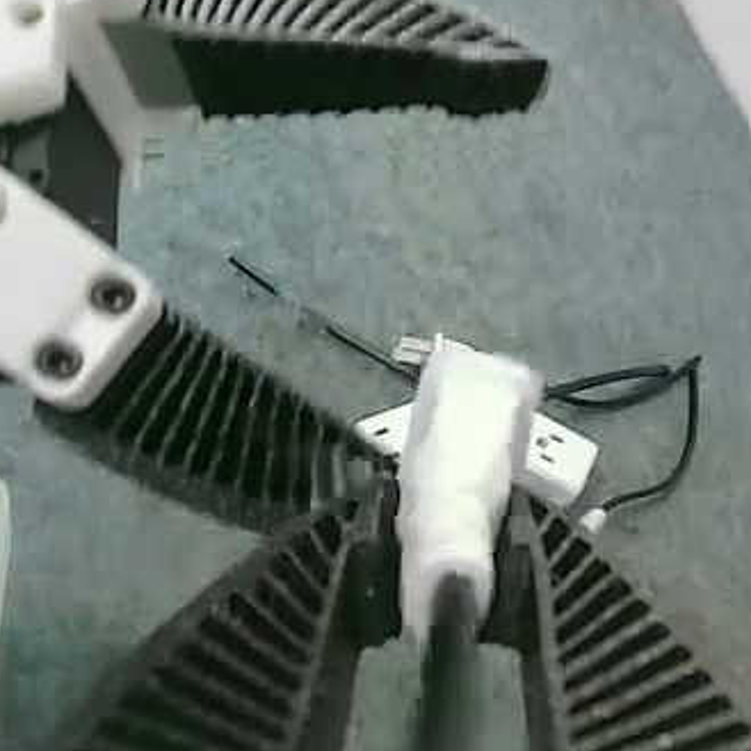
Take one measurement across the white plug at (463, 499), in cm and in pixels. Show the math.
True size ≈ 1.4 cm
Edge pixels: (399, 483), (506, 510)
Apparent size = √((506 - 399)² + (510 - 483)²) = 110 px
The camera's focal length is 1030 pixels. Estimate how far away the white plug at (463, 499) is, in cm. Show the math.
Depth = focal length × true size / apparent size = 1030 × 1.4 / 110 = 13.1 cm
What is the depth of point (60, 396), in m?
0.12
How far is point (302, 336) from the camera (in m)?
0.46
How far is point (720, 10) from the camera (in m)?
0.71
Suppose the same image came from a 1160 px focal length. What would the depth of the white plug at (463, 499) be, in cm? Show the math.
Depth = focal length × true size / apparent size = 1160 × 1.4 / 110 = 14.8 cm
